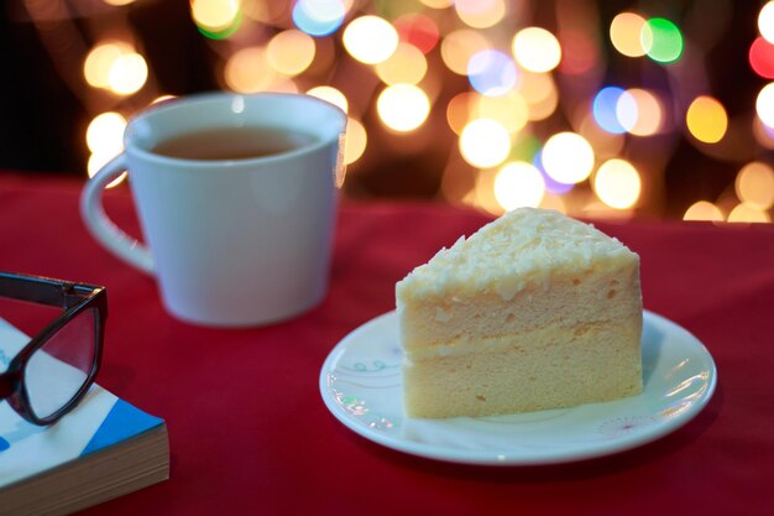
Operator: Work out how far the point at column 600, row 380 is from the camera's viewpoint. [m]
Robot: 0.571 m
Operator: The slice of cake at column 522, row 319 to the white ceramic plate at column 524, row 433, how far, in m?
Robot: 0.046 m
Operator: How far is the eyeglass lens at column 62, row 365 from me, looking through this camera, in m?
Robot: 0.578 m
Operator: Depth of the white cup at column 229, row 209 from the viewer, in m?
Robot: 0.662 m
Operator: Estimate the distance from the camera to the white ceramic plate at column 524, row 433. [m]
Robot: 0.549 m
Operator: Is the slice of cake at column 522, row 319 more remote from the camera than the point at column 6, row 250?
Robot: No
